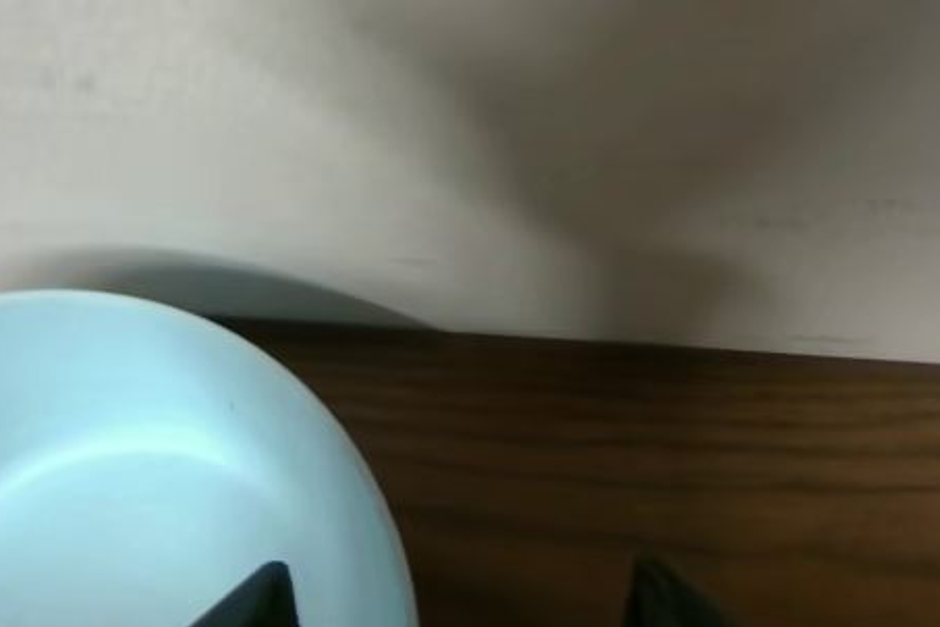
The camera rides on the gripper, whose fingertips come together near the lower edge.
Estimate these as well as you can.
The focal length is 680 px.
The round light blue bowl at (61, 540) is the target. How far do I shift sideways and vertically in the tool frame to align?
left by 8.2 centimetres / down by 2.0 centimetres

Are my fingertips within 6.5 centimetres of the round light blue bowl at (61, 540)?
no

